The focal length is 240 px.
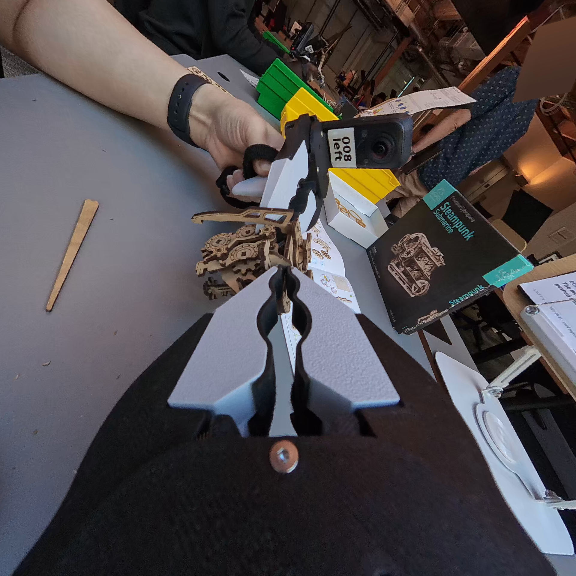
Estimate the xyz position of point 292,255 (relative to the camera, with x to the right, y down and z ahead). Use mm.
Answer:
(3, -22, 165)

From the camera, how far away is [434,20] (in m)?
4.878

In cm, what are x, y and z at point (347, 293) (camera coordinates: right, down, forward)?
(8.5, 0.7, 34.3)

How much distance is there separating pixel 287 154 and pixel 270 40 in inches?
59.65

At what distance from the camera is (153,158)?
278 millimetres

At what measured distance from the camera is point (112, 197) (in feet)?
0.699

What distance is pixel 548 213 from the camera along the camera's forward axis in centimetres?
145.3

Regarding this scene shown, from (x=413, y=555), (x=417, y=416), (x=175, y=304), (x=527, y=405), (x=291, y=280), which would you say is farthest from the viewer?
(x=527, y=405)

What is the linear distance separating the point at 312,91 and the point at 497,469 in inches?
40.75

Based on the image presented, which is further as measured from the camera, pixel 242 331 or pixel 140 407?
pixel 242 331

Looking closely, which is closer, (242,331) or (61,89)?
(242,331)

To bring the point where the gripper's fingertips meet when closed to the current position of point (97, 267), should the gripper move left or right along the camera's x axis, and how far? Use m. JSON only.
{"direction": "left", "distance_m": 0.134}

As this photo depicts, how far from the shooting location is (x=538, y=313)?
0.290m

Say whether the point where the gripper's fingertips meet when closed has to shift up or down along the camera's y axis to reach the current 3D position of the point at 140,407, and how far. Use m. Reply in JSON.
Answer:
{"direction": "down", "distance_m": 0.044}

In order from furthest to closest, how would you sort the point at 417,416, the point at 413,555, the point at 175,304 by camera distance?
1. the point at 175,304
2. the point at 417,416
3. the point at 413,555

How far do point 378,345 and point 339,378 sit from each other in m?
0.020

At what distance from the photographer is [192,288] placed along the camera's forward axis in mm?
207

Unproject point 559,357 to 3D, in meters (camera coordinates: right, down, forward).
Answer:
(0.293, 0.075, 0.261)

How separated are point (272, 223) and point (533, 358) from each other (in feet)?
1.334

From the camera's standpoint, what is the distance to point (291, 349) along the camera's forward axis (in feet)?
0.750

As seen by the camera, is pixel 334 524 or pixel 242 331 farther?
pixel 242 331

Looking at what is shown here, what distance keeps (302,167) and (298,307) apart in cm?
15.2

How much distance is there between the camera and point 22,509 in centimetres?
9.9

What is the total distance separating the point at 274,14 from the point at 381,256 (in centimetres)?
559.5

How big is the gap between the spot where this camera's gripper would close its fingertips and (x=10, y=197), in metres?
0.195

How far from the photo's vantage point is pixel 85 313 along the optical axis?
152 millimetres

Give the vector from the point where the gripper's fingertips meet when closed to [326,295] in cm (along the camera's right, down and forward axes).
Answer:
(1.9, 1.6, -4.7)
